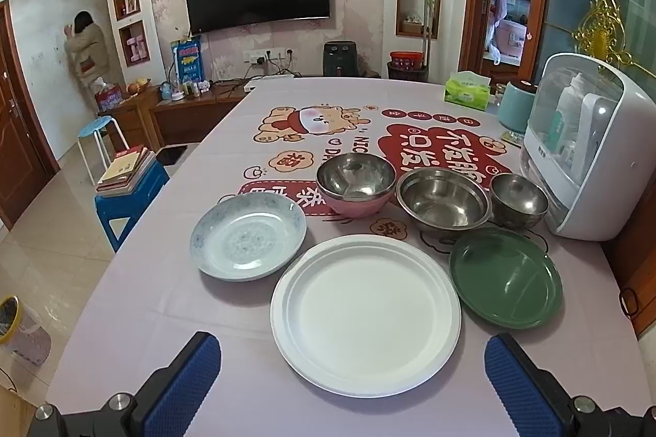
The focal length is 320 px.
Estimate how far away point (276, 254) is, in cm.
44.4
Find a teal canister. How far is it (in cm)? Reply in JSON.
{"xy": [518, 99], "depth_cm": 68.4}
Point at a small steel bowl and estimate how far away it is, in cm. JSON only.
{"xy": [355, 183], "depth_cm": 49.7}
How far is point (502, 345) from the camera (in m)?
0.10
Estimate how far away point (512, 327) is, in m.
0.34
